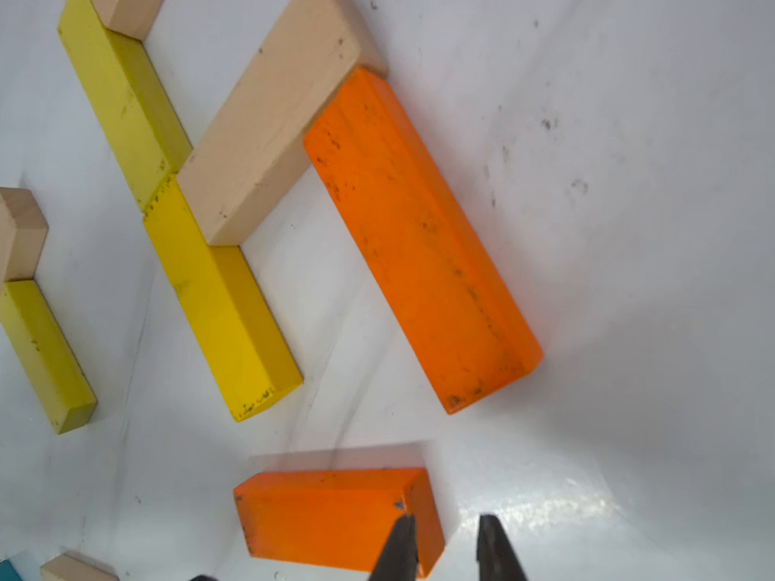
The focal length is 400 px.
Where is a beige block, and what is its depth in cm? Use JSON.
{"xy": [268, 123], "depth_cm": 12.4}
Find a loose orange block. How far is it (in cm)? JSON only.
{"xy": [331, 521], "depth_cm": 13.6}
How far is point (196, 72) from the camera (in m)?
0.154
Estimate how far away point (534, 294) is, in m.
0.108
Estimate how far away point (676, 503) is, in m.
0.100
